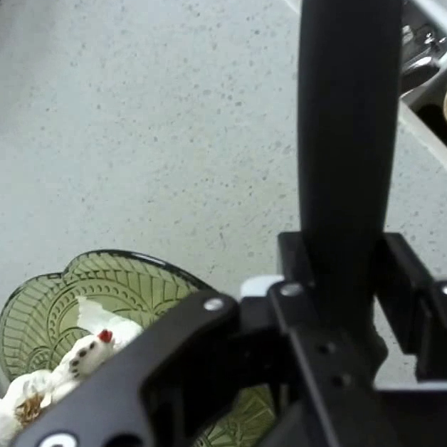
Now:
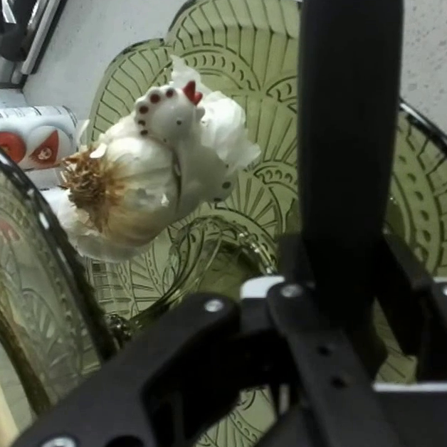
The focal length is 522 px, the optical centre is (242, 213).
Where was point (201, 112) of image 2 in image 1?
[113, 342]
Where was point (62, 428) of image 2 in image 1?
on the gripper
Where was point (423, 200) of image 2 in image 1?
hidden
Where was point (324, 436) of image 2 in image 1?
on the gripper
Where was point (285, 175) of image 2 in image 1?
hidden
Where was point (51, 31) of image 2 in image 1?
out of view
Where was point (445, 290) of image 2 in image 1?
on the gripper
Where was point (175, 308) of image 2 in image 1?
on the gripper
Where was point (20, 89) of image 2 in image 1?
out of view
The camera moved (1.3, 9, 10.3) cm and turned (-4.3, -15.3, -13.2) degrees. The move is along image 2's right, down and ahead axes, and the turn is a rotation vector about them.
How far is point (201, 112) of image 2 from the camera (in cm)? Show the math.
Same point in image 1: (113, 342)
Lens distortion: small
Corrected for the turn = (113, 342) rotated by (4.3, 15.3, 13.2) degrees = (234, 282)
Parallax in y = 282 - 112 = 170 px
Pixels from centre = 282 - 213 = 69 px
Depth = (focal length × move down - pixels from centre × move ahead) / parallax = (522 × 9 - 69 × 10.3) / 170 = (4698 - 710.7) / 170 = 3987.3 / 170 = 23.5 cm
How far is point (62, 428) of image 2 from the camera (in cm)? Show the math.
Same point in image 1: it moves with the camera, so can't triangulate
Depth by eye ≈ 8.4 cm
